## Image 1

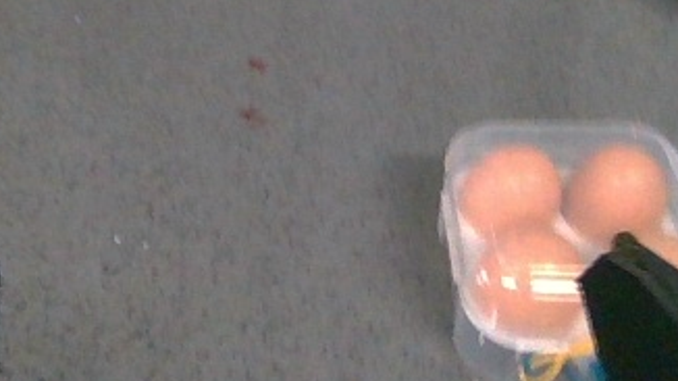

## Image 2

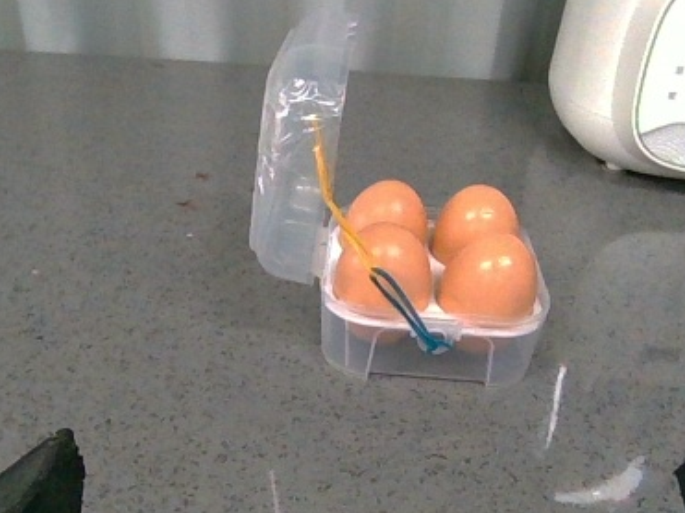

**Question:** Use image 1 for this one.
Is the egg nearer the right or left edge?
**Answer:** right

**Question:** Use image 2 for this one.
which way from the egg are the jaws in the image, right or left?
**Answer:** left

